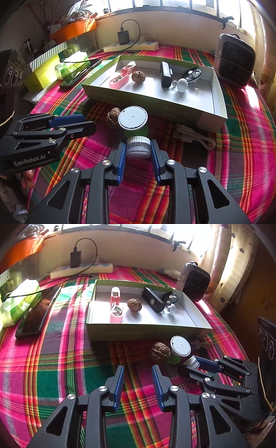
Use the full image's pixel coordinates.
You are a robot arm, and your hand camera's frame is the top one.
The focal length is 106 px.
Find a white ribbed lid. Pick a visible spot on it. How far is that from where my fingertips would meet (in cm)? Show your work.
Where the fingertips would meet: pixel (138, 144), depth ≈ 12.9 cm
White ribbed lid: pixel (138, 139), depth ≈ 10.7 cm
Ahead = object depth - fingertip depth = 10.7 - 12.9 = -2.2 cm
Right of the fingertips ≈ 0.1 cm
Down from the fingertips ≈ -1.2 cm
Distance = sqrt(ahead^2 + right^2 + down^2) = sqrt((-2.2)^2 + 0.1^2 + (-1.2)^2) = 2.5 cm
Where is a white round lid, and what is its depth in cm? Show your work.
Location: (133, 117)
Edges: (117, 119), (147, 117)
Size in pixels = sqrt((147 - 117)^2 + (119 - 117)^2) = 30 px
True size ≈ 3.4 cm
Distance = focal length * true size / size in pixels = 106 * 3.4 / 30 = 12.0 cm
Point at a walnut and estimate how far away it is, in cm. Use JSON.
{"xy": [113, 117], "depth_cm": 13.0}
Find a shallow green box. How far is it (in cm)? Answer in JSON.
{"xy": [155, 103], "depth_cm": 13.4}
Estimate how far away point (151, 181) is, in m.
0.100
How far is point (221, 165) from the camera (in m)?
0.094
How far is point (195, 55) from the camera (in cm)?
32.9
